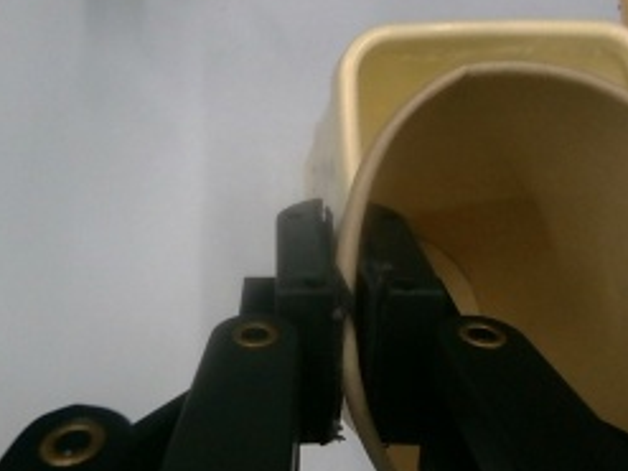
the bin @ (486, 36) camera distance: 26 cm
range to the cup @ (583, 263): 15 cm
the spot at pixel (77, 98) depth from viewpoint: 37 cm
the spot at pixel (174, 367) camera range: 35 cm
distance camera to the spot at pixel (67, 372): 34 cm
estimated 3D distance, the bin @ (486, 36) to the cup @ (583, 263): 15 cm
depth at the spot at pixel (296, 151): 39 cm
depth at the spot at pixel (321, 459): 36 cm
